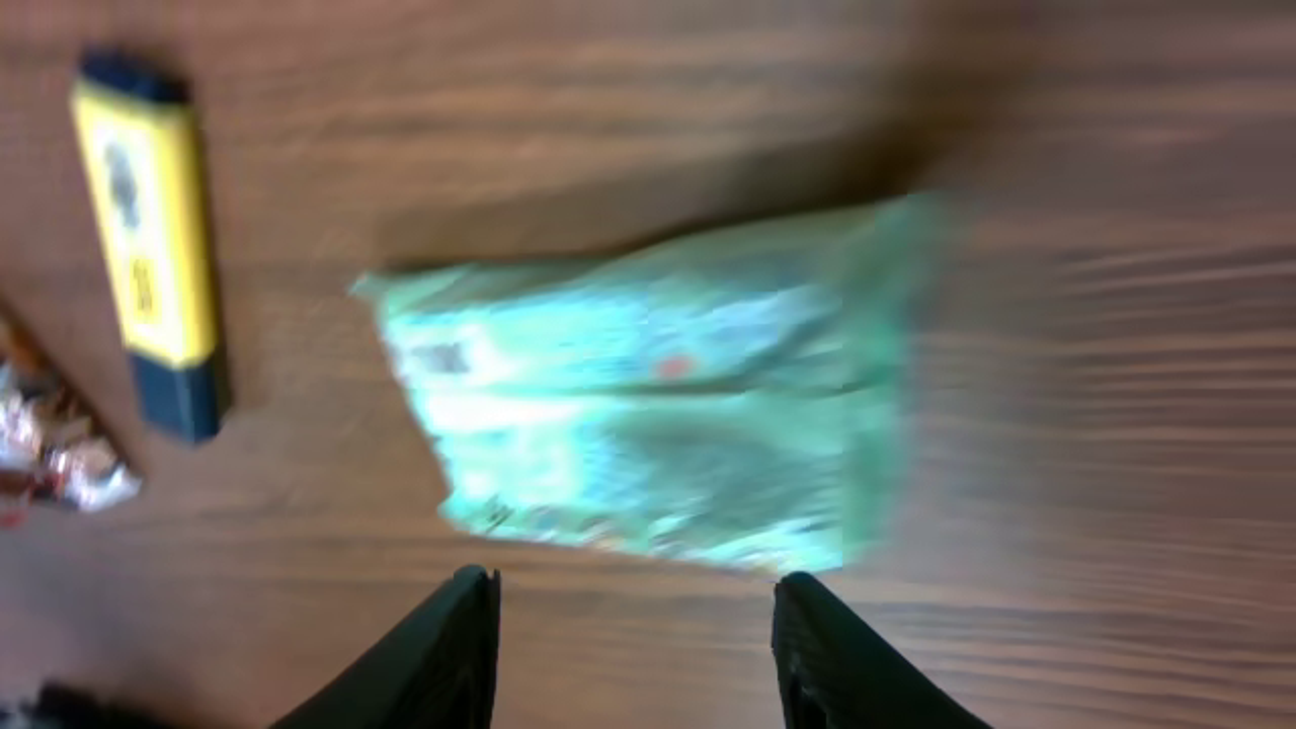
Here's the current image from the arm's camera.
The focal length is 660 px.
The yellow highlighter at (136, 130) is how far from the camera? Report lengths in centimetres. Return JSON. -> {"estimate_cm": 15.9}
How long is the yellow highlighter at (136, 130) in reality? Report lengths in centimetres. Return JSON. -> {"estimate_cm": 11.3}
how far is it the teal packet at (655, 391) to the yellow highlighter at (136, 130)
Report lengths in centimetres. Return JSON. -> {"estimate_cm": 14.3}
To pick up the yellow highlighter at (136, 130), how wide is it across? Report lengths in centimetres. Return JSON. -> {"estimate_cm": 3.0}
